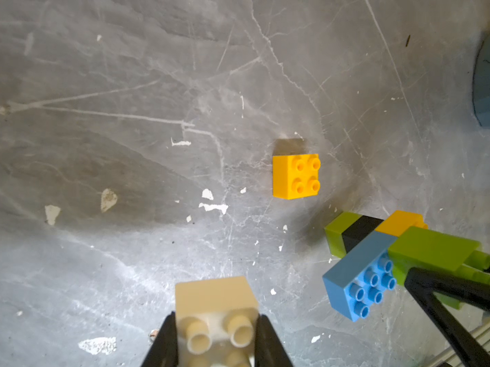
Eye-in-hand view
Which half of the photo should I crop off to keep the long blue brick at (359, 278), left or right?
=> left
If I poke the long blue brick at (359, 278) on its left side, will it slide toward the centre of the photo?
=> no
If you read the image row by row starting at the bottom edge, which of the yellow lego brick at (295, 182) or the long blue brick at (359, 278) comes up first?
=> the long blue brick
